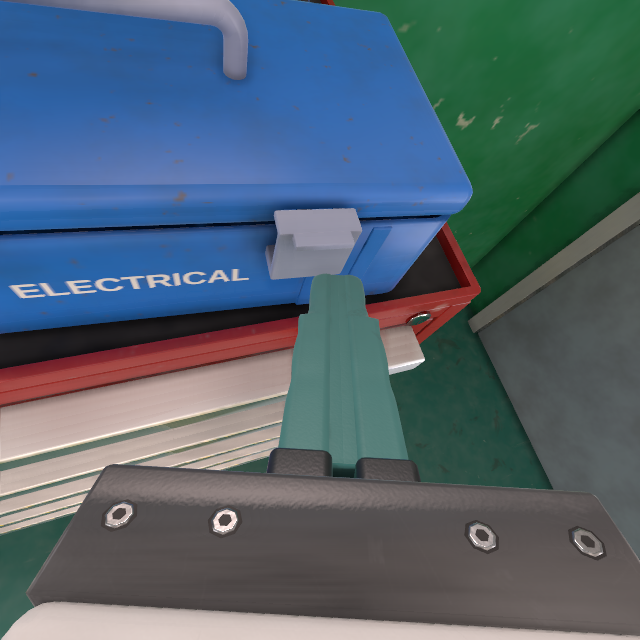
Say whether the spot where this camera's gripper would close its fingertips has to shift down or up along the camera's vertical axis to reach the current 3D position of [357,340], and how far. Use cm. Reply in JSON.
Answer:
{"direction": "down", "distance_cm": 1.9}

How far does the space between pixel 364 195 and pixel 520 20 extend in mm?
669

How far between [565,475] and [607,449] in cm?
20.1

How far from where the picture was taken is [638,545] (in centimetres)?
105.3

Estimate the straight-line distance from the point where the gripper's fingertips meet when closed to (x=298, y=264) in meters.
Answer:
0.034

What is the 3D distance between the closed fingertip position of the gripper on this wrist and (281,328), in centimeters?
9.6

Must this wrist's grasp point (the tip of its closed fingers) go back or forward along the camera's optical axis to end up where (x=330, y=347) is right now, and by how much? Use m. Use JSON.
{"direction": "back", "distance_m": 0.054}

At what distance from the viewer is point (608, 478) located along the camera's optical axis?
3.612ft

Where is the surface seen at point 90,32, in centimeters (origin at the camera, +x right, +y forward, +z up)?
(-11.4, 18.8, 14.3)

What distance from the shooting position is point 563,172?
1064 mm

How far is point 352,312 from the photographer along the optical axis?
132 mm

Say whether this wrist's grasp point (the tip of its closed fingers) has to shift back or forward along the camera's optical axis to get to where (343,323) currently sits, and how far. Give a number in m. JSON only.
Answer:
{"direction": "back", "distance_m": 0.041}

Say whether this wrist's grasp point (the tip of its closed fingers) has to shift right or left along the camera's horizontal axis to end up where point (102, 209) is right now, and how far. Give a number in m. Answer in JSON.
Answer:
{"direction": "left", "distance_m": 0.096}

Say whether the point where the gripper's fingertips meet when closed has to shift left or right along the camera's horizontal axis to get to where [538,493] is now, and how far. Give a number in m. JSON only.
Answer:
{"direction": "right", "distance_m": 0.028}

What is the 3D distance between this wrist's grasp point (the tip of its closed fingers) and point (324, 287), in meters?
0.019

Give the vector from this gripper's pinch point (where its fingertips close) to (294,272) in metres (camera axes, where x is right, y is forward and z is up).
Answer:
(-0.021, 0.030, 0.012)

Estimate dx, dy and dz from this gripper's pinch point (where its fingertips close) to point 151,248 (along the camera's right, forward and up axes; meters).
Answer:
(-0.088, 0.014, 0.022)

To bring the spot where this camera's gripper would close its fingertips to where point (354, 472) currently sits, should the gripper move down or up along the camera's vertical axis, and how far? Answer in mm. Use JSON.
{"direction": "down", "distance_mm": 44}

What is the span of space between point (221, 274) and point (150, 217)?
0.058m

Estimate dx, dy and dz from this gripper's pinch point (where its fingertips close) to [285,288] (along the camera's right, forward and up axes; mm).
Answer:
(-30, 82, 8)
